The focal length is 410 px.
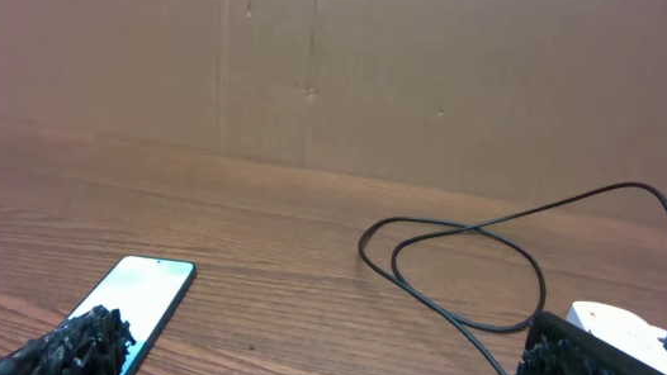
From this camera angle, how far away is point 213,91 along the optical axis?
647 millimetres

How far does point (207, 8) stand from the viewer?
59.9 cm

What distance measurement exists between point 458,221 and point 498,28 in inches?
10.07

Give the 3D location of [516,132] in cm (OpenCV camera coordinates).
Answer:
(25.5, -7.7, 57.4)

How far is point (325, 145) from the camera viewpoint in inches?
25.22

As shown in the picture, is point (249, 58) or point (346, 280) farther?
point (249, 58)

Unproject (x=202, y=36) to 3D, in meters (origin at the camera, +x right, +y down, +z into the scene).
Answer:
(-0.199, -0.230, 0.617)

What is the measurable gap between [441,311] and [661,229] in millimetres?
402

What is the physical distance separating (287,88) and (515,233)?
1.241 ft

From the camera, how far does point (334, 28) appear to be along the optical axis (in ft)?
1.881

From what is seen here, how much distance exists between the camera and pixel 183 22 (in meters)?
0.615

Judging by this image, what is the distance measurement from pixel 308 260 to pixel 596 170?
426mm

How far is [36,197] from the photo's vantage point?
505mm

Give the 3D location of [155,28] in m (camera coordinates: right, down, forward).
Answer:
(-0.277, -0.247, 0.628)

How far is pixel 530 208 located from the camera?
0.591 meters

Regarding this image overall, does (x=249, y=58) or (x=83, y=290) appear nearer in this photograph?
(x=83, y=290)

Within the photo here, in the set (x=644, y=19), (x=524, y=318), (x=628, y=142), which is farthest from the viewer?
(x=628, y=142)

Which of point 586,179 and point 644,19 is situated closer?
point 644,19

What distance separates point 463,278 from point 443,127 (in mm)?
244

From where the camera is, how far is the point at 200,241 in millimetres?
450

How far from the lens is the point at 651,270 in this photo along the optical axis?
472mm

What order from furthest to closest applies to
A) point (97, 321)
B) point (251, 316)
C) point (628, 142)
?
point (628, 142) → point (251, 316) → point (97, 321)

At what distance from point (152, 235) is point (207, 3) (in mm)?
355
